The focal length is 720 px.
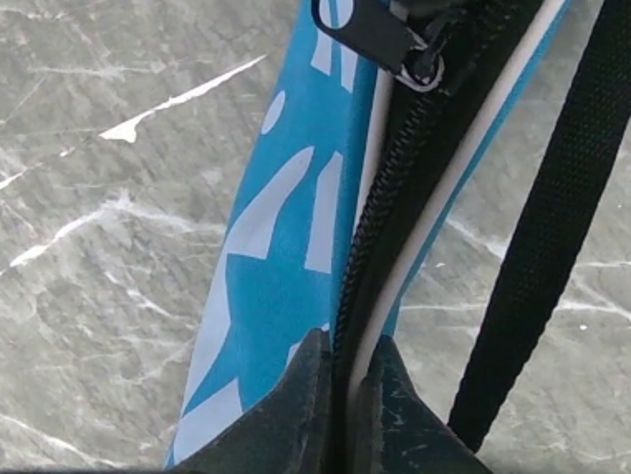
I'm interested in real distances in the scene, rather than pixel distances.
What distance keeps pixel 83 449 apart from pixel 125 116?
0.23 metres

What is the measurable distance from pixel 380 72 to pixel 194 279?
0.915 ft

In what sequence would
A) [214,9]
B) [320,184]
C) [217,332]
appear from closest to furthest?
[320,184]
[217,332]
[214,9]

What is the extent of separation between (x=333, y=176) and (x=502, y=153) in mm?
136

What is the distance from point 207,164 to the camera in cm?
34.3

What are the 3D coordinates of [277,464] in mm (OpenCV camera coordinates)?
(-4, 26, 81)

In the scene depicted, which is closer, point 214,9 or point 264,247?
point 264,247

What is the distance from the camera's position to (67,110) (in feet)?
1.19

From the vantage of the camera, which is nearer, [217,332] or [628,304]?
[217,332]

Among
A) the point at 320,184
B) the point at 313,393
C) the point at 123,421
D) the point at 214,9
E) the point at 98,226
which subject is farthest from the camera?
the point at 123,421

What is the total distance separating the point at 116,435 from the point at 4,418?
0.09 metres

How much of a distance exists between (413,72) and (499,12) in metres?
0.01

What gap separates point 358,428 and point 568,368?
241 millimetres

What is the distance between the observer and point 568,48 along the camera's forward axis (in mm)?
259

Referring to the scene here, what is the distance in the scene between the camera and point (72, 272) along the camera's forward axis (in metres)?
0.41

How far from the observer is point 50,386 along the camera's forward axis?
0.45 meters

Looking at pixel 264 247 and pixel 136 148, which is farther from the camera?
pixel 136 148

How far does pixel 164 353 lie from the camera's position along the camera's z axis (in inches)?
15.86

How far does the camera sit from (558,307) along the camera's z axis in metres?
0.30

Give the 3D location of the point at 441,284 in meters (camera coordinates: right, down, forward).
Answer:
(0.057, 0.021, 0.317)

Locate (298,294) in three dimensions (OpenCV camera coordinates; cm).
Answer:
(-0.3, 1.3, 16.6)

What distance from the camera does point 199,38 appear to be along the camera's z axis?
31.9 centimetres

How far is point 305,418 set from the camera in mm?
97
